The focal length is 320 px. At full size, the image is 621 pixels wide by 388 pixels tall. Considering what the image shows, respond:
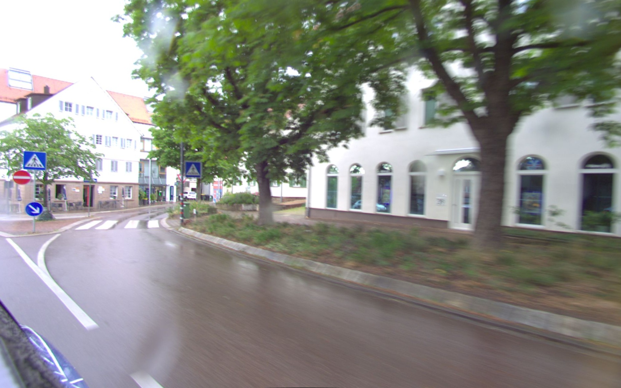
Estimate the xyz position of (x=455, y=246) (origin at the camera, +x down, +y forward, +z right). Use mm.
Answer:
(1066, 6654, 3091)

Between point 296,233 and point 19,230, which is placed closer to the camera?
point 296,233

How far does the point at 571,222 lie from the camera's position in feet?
33.4

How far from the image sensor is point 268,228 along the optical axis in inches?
401

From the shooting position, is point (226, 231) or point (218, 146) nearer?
point (226, 231)

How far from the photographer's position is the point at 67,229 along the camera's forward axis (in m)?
15.1

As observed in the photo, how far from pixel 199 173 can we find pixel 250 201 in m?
12.1

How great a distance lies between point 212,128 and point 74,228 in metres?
8.02

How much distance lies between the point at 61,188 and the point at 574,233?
39118 mm

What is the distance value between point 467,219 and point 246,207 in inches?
742

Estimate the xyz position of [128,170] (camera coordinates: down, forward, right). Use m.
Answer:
(-2.49, 36.31, -19.97)

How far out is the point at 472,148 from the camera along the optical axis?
40.9 ft

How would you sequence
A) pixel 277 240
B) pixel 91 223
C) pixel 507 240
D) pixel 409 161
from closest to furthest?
pixel 507 240 → pixel 277 240 → pixel 409 161 → pixel 91 223

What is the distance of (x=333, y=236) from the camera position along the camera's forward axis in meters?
8.65

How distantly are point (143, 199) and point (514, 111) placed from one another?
4144 centimetres

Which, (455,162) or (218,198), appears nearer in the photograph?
(455,162)

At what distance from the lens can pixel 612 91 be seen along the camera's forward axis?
695 centimetres

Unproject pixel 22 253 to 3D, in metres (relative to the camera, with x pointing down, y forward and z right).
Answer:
(1.56, 8.58, -7.52)

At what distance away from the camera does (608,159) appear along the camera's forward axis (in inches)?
379

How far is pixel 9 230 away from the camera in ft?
50.6

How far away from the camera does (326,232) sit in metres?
9.59

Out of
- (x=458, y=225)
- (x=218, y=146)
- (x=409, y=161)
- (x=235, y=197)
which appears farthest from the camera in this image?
(x=235, y=197)

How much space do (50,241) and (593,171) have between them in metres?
17.8
